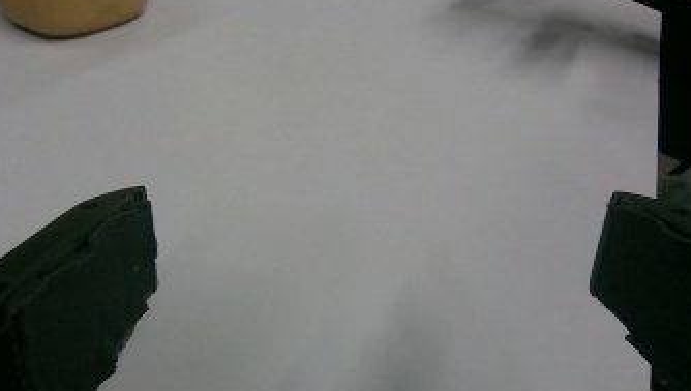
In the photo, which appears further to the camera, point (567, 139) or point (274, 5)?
point (274, 5)

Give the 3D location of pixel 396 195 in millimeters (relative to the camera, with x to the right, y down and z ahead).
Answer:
(24, 0, 213)

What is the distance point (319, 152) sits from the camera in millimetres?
223

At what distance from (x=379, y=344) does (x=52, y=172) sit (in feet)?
0.483

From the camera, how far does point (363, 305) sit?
168mm

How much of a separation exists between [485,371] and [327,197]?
0.094 m

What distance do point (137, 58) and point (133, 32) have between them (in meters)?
0.031

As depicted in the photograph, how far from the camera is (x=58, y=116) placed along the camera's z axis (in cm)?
20.3

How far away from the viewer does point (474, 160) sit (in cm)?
24.6

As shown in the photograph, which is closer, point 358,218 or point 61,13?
point 358,218

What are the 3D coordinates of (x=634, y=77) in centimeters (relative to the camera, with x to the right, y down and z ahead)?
(23.5, -9.6, 37.1)

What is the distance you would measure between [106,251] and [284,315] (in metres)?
0.091

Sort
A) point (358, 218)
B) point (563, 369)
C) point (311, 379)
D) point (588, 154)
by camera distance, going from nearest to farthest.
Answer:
point (311, 379) → point (563, 369) → point (358, 218) → point (588, 154)

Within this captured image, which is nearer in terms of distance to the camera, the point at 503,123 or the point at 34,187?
the point at 34,187

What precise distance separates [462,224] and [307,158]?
7.9 cm

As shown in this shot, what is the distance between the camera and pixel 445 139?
25.4cm

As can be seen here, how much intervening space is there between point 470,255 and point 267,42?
0.619 feet

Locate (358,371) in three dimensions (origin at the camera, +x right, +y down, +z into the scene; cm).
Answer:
(0.4, 5.8, 15.0)

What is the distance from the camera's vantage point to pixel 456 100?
28.7cm

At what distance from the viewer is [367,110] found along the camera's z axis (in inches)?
10.13

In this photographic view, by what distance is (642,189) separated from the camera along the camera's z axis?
0.261 meters

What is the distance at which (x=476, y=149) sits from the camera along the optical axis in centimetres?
25.4

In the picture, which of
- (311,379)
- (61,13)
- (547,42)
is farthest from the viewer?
(547,42)
